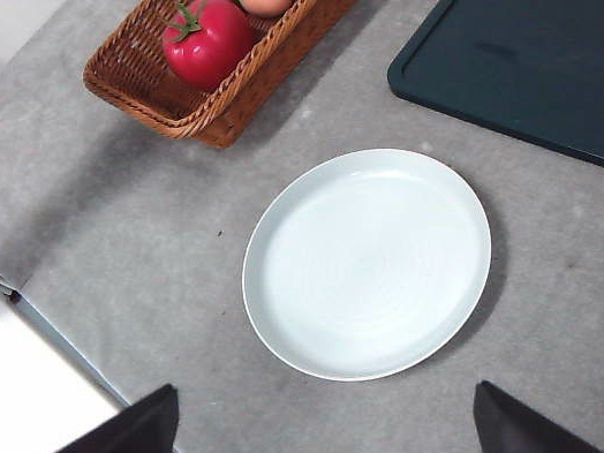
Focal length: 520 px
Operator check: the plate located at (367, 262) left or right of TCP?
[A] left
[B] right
B
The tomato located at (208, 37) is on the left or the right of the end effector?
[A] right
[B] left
B
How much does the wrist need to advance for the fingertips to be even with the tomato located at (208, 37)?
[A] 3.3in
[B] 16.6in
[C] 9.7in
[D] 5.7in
B
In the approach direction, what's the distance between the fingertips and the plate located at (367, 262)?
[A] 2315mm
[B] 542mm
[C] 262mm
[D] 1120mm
C
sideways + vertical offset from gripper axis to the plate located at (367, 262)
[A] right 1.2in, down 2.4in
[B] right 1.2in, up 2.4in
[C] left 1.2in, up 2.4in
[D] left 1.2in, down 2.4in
A
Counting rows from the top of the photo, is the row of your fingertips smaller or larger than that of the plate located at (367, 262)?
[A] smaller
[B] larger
B
